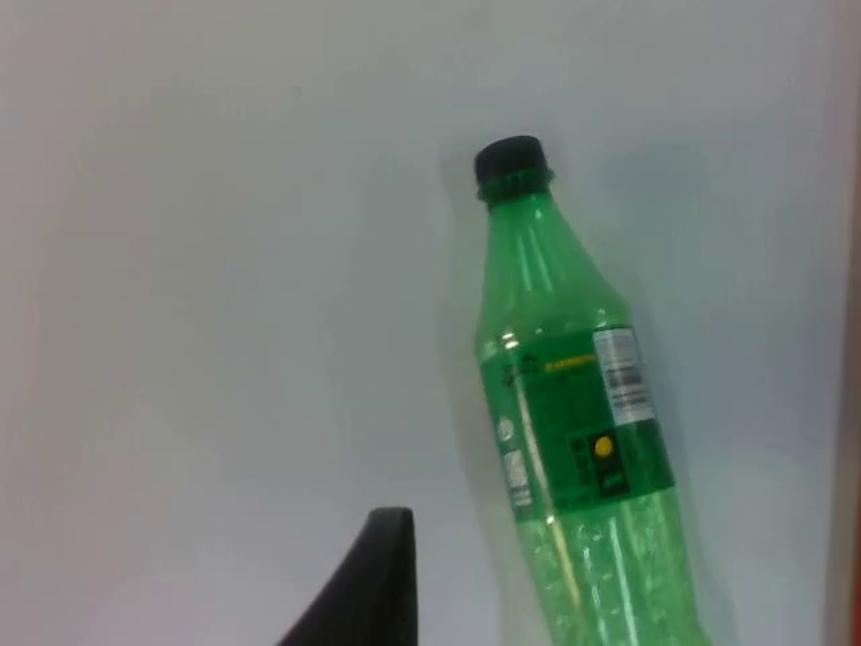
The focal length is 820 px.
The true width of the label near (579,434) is 5.6 cm.
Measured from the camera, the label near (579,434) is 28.1 cm away.
